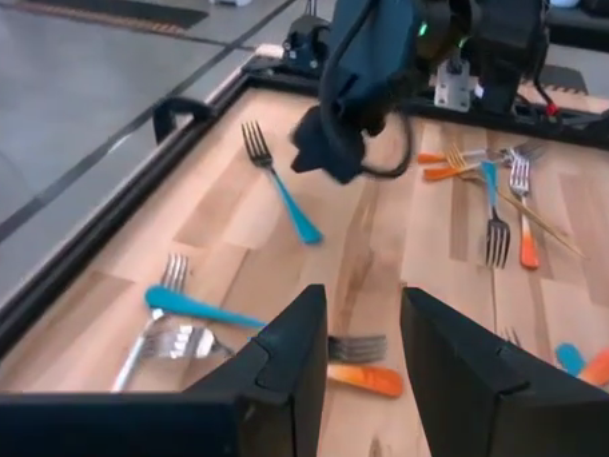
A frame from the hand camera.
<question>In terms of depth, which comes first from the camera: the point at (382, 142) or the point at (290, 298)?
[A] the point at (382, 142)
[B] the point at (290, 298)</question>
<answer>B</answer>
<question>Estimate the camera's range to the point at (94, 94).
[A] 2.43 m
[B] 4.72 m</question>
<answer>A</answer>
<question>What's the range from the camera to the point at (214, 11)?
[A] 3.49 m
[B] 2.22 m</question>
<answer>A</answer>
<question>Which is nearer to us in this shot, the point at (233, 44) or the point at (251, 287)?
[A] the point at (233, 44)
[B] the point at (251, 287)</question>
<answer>B</answer>
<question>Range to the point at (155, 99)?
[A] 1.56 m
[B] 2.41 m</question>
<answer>B</answer>
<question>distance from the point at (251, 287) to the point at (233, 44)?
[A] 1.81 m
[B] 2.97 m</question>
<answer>B</answer>
